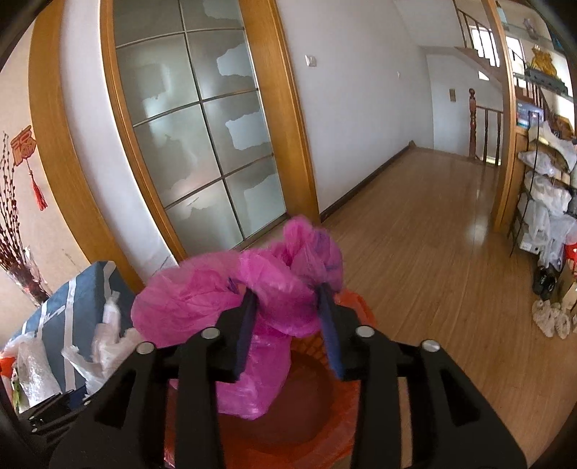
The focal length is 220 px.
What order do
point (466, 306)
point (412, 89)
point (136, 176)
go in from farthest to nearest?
point (412, 89) → point (466, 306) → point (136, 176)

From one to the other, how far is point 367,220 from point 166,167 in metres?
1.431

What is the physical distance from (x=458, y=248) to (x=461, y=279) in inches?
11.43

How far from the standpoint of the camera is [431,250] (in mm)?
1234

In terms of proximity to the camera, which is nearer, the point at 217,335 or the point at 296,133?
the point at 217,335

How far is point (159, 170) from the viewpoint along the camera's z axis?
1.038m

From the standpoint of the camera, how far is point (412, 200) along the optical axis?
177.6 centimetres

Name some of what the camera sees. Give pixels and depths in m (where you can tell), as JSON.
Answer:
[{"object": "pink plastic bag", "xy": [202, 303], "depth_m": 0.121}, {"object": "wooden floor", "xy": [415, 235], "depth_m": 1.390}, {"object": "cluttered shelf", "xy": [541, 188]}, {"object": "frosted glass door", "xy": [202, 144]}]

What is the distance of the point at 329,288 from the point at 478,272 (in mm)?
1444

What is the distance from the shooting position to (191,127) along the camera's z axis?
108.7cm

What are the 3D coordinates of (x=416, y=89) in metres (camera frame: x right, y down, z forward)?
(2.230, -2.518, 2.759)

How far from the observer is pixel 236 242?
1582mm

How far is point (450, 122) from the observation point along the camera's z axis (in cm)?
330.6

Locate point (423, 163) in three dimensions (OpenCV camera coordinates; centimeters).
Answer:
(181.6, -95.9, 248.3)

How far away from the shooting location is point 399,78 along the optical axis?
2198 millimetres

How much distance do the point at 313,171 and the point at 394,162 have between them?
67.16 inches

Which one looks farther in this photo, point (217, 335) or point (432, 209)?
point (432, 209)

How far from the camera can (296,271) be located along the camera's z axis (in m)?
0.120
